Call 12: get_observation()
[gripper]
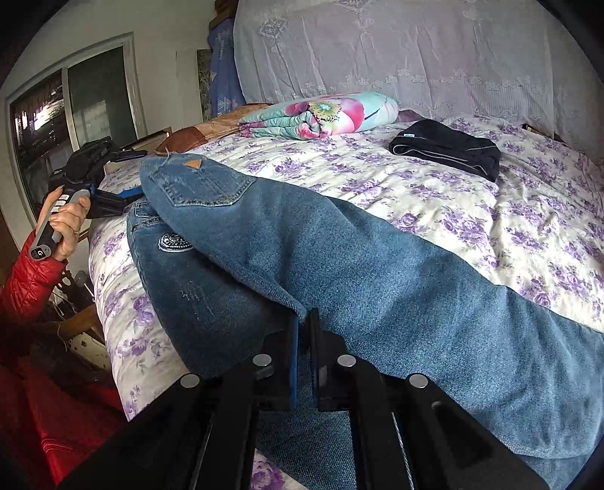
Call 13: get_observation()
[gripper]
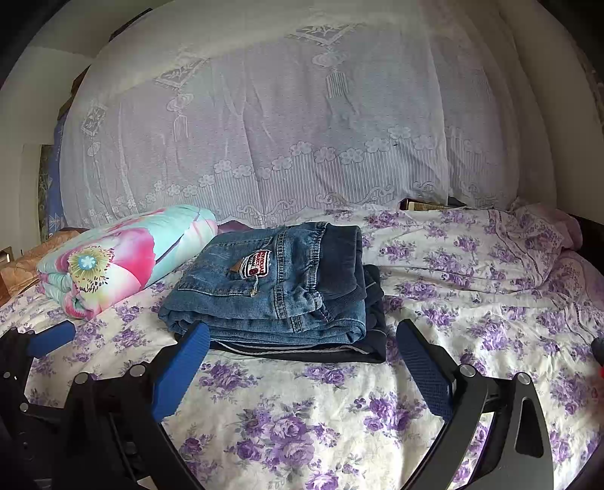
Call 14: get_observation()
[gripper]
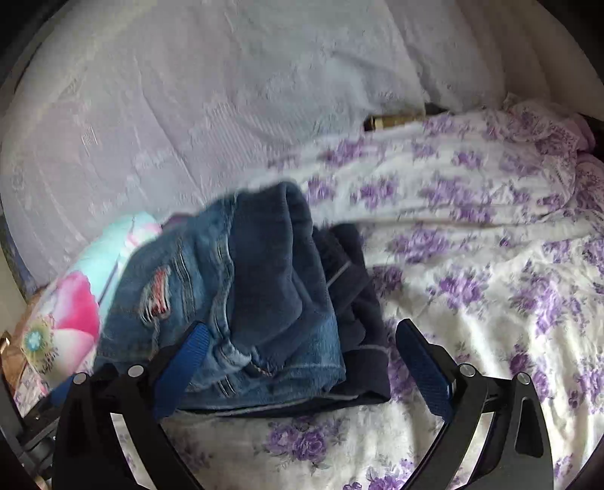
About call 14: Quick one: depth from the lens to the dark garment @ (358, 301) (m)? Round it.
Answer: 0.17 metres
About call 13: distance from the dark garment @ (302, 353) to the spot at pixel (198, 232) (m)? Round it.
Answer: 0.42 metres
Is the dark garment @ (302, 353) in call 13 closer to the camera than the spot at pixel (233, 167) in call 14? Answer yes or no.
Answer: Yes
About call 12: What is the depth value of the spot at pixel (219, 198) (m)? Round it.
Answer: 0.21 metres
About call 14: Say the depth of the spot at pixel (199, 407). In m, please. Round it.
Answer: 0.13 metres
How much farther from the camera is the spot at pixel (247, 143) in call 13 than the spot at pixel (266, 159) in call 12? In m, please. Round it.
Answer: 0.10 metres
